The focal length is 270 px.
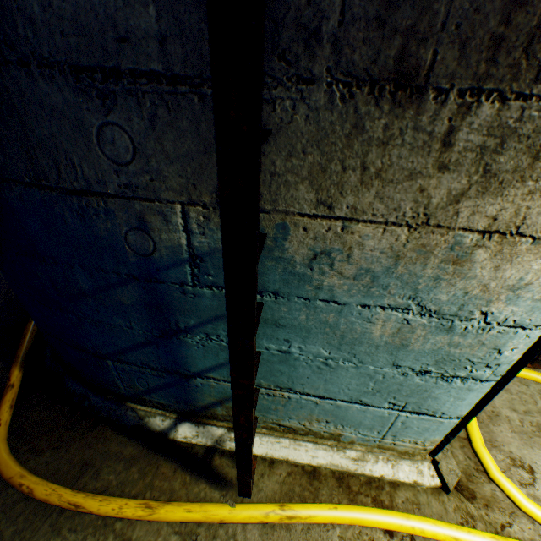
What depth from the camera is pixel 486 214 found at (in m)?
0.75

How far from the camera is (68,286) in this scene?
3.94ft

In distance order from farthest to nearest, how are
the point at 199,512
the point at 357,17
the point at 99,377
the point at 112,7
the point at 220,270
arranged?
the point at 99,377 > the point at 199,512 > the point at 220,270 > the point at 112,7 > the point at 357,17

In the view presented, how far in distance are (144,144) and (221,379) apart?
3.74ft

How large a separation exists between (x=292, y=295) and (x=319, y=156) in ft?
1.63

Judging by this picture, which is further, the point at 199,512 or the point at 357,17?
the point at 199,512

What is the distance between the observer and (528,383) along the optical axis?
221 cm

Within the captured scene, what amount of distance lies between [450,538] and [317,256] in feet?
5.50

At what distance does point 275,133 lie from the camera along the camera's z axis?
71cm

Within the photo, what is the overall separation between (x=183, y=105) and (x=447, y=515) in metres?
2.31

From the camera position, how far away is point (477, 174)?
70 centimetres

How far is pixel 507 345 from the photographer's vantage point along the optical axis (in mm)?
1010

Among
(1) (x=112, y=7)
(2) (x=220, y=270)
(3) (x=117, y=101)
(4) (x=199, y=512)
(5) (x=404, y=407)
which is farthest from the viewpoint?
(4) (x=199, y=512)

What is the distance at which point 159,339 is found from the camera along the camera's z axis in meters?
1.29

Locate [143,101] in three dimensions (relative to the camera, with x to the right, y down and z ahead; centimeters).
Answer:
(-33, -44, 71)

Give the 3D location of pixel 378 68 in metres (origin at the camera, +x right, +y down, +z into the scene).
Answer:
(0.24, -0.45, 0.60)

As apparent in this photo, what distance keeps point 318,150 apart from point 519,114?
45 cm

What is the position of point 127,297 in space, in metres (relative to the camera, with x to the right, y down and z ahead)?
(-0.61, 0.11, 1.16)

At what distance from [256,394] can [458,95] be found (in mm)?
1376

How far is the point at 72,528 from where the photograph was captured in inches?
54.8

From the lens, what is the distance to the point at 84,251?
105 centimetres

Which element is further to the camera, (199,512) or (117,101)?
(199,512)

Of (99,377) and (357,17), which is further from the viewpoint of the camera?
(99,377)
